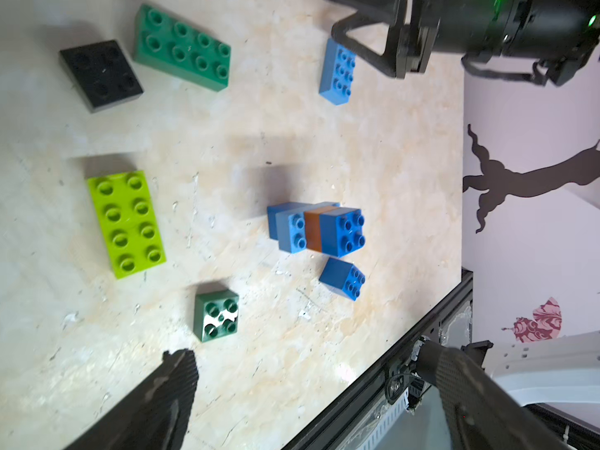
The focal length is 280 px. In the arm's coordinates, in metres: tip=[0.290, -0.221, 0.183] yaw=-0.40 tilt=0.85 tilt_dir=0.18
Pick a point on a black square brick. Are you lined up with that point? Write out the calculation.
Black square brick: at (100, 76)
Going straight down, the gripper lands at: (166, 271)
Offset right in the image ≈ -0.041 m
Offset up in the image ≈ 0.124 m
Image right, in the arm's axes = (cos(yaw), sin(yaw)) = (cos(-0.40), sin(-0.40)) = (0.921, -0.389)
Image up, in the arm's axes = (-sin(yaw), cos(yaw)) = (0.389, 0.921)
Move = offset right * image right + offset up * image up = -0.041 * (0.921, -0.389) + 0.124 * (0.389, 0.921) = (0.010, 0.130) m
New position = tip + move = (0.290, -0.221) + (0.010, 0.130) = (0.300, -0.091) m
Distance to move = sqrt(0.010^2 + 0.130^2) = 0.130 m
Lined up (within 0.02 m)? 0.130 >= 0.02, so no
